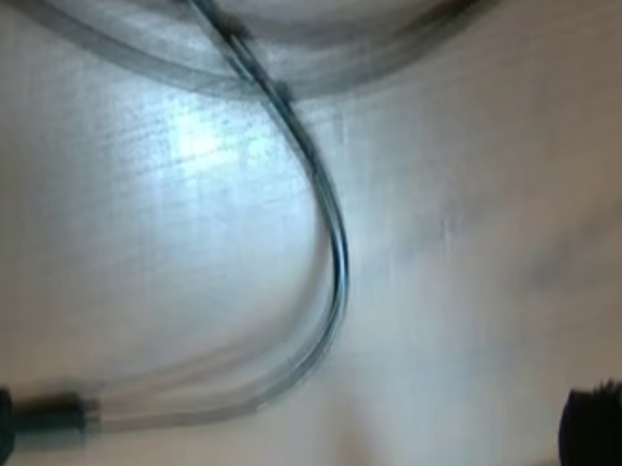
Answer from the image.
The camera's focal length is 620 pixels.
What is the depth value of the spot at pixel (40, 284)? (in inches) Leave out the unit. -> 6.9
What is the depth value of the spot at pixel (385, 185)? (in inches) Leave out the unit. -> 7.1
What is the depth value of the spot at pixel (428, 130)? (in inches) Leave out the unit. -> 6.8
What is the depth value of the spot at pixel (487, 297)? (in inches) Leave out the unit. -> 8.9
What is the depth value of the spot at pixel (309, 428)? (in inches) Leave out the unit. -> 10.0
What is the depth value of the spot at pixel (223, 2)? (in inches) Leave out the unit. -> 5.3
